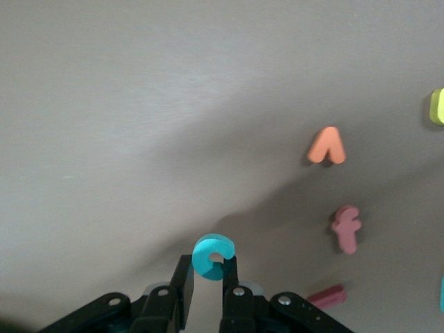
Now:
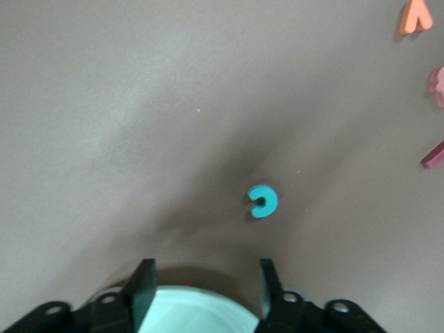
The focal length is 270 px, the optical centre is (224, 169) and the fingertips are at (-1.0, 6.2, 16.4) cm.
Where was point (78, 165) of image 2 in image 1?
out of view
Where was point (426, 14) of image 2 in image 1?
[339, 148]
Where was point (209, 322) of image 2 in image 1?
out of view
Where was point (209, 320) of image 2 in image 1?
out of view
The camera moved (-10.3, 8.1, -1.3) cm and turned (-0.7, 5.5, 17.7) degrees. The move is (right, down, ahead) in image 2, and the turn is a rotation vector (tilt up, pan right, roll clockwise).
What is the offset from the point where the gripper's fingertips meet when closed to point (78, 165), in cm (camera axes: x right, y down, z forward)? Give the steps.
Same point in image 1: out of view, so can't triangulate
Estimated depth: about 19.0 cm
Right of the camera = (x - centre x) * depth / focal length = (78 - 224) * 19.0 / 270 = -10.3 cm
Down from the camera = (y - centre y) * depth / focal length = (165 - 169) * 19.0 / 270 = -0.3 cm
Offset = (right, down, depth) - fingertips = (-10.3, -0.3, 19.0) - (-1.0, 6.2, 16.4) = (-9.3, -6.5, 2.6) cm
Is that point where the fingertips would close? no
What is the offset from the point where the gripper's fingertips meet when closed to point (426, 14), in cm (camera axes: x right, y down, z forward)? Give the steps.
Same point in image 1: (339, 148)
Lens distortion: small
Corrected for the turn = (339, 148) rotated by (0.7, -5.5, -17.7) degrees = (298, 116)
Parallax in x = 298 - 426 = -128 px
Pixels from centre = 298 - 224 = 74 px
Depth = (focal length * move right - pixels from centre * move ahead) / parallax = (270 * (-10.3) - 74 * (-1.3)) / (-128) = (-2781 - (-96.2)) / (-128) = -2684.8 / (-128) = 21.0 cm
Right of the camera: about 15.9 cm
Down from the camera: about -12.2 cm
Offset = (right, down, depth) - fingertips = (15.9, -12.2, 21.0) - (-1.0, 6.2, 16.4) = (16.9, -18.4, 4.6) cm
Is that point where the fingertips would close? no
